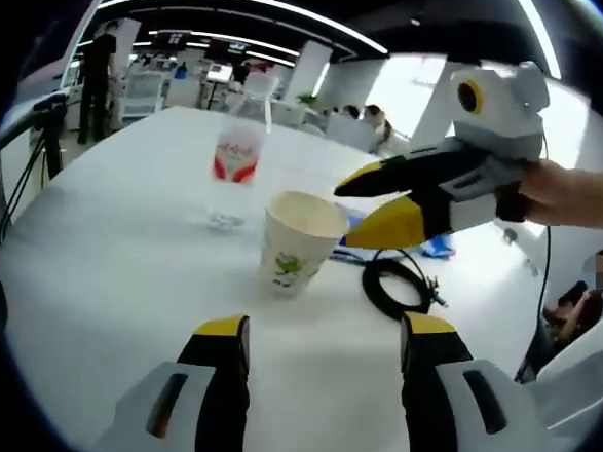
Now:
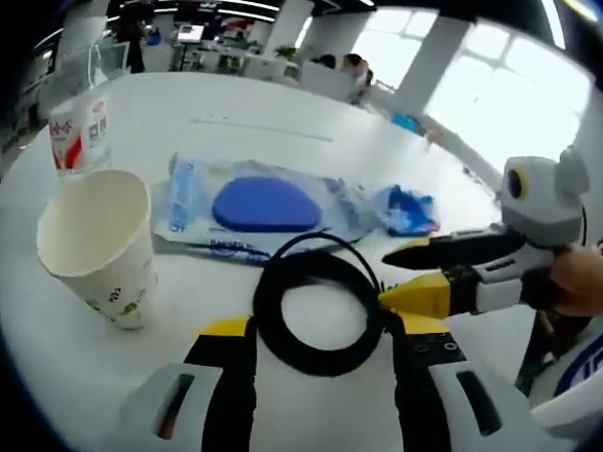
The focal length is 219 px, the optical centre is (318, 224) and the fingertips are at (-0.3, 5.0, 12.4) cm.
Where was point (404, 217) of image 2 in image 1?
[430, 245]
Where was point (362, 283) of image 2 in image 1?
[417, 280]
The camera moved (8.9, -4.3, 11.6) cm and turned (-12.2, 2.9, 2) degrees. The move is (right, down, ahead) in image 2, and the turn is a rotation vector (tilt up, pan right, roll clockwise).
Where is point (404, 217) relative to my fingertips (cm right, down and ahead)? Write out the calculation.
Same point in image 1: (430, 245)
Lens distortion: too large to triangulate
Depth ≈ 31.0 cm
Right of the camera ≈ 12.8 cm
Down from the camera ≈ -1.1 cm
From the fingertips = (right, down, depth) - fingertips = (12.8, -1.1, 31.0) - (-0.3, 5.0, 12.4) = (13.1, -6.1, 18.6) cm
Between the fingers? no
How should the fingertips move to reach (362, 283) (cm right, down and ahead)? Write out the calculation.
Same point in image 1: (417, 280)
Lens distortion: small
With the camera's turn undone = (417, 280) rotated by (12.2, -2.9, -2) degrees = (402, 228)
Parallax in y = 228 - 283 = -55 px
Pixels from centre = 228 - 224 = 4 px
Depth = (focal length * move down - pixels from centre * move ahead) / parallax = (219 * (-4.3) - 4 * 11.6) / (-55) = (-941.7 - 46.4) / (-55) = -988.1 / (-55) = 18.0 cm
Right of the camera ≈ 3.7 cm
Down from the camera ≈ 5.0 cm
From the fingertips = (right, down, depth) - fingertips = (3.7, 5.0, 18.0) - (-0.3, 5.0, 12.4) = (4.0, 0.0, 5.6) cm
Between the fingers? no
